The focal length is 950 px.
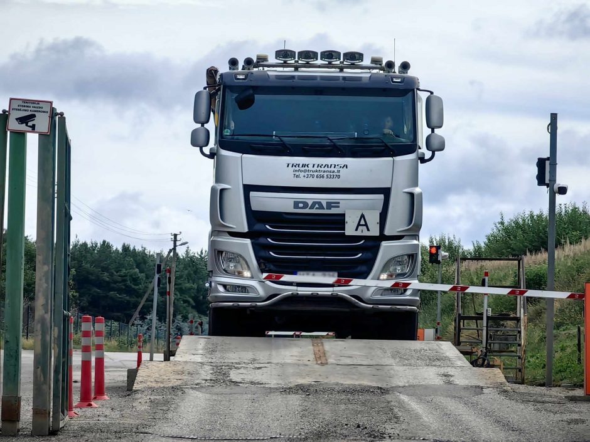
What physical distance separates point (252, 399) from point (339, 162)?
158 inches

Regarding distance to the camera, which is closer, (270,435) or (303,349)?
(270,435)

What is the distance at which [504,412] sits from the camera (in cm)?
909

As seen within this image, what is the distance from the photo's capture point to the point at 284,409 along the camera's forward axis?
8.90 meters

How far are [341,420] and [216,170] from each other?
5.17 m

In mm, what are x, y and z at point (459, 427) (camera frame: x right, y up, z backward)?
(1397, -1763, -8062)

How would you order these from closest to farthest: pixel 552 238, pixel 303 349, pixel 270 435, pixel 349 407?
pixel 270 435, pixel 349 407, pixel 303 349, pixel 552 238

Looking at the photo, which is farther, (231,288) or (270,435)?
(231,288)

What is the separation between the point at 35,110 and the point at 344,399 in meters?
4.14

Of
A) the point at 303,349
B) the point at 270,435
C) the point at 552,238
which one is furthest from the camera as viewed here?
the point at 552,238

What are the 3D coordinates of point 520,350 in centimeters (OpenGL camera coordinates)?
(374, -215, -1573)

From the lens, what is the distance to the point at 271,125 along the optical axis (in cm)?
1258

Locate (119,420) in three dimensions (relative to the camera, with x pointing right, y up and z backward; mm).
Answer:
(-1571, -1788, -8484)

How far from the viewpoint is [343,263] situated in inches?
491

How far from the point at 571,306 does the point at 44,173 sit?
64.7 feet

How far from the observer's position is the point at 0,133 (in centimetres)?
785

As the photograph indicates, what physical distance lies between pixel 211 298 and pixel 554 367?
296 inches

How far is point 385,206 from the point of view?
12.4 m

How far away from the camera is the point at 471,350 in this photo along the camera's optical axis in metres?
14.1

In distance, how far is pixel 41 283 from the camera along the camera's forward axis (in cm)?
775

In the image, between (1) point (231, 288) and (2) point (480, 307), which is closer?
(1) point (231, 288)

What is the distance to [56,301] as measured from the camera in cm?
802

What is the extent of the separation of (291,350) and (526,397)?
307 cm
